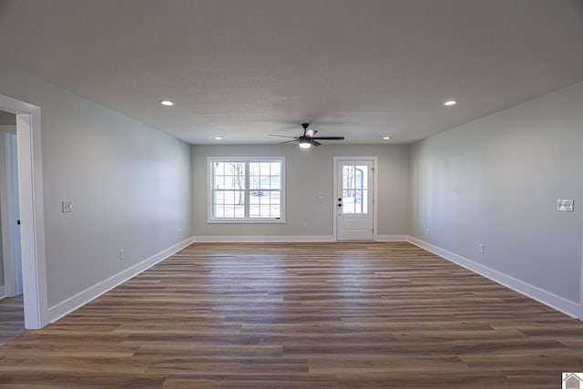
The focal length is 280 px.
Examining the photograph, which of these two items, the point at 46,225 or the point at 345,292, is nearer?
the point at 46,225

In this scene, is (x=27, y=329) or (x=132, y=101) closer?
(x=27, y=329)

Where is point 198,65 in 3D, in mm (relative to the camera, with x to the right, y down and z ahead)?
(-794, -1100, 2361)

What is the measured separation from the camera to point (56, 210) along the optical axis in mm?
2828

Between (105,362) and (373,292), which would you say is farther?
(373,292)

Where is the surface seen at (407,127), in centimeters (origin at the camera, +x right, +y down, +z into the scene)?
(206, -118, 492)

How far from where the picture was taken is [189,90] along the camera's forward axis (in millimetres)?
2977

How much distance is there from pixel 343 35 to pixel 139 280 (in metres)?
4.08

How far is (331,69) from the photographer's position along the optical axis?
2459 mm

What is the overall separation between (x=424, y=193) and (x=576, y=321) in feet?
11.6

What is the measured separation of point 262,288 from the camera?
12.1ft

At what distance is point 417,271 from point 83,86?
5052 millimetres

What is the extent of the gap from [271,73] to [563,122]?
3193 millimetres

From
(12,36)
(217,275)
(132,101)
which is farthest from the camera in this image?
(217,275)

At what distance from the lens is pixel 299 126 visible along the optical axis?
470 cm

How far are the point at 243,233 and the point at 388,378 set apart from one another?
5.22 m

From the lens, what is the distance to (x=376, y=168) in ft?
22.3

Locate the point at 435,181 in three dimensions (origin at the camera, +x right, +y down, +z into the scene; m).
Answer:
(2.92, -0.26, 5.61)

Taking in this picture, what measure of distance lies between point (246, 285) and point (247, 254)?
1743mm

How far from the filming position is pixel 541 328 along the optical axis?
2.63 meters

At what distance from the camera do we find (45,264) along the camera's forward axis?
2684 millimetres

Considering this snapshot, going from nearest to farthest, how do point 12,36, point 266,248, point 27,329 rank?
point 12,36
point 27,329
point 266,248

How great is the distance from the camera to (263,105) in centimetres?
348
